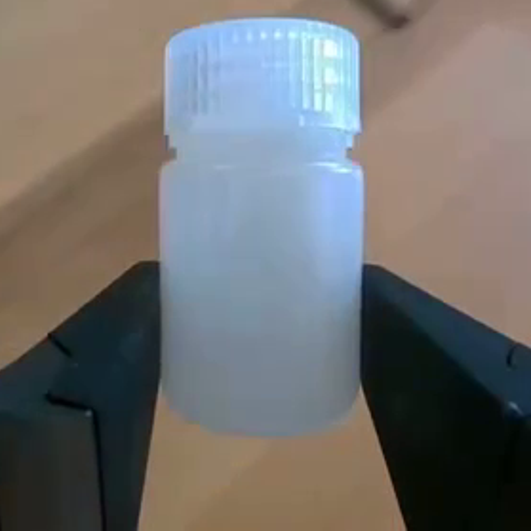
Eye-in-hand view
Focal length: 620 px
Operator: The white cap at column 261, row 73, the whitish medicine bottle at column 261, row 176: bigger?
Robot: whitish medicine bottle
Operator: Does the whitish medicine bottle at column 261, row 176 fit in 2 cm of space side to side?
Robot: nope
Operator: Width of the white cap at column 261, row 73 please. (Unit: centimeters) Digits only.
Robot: 1.6
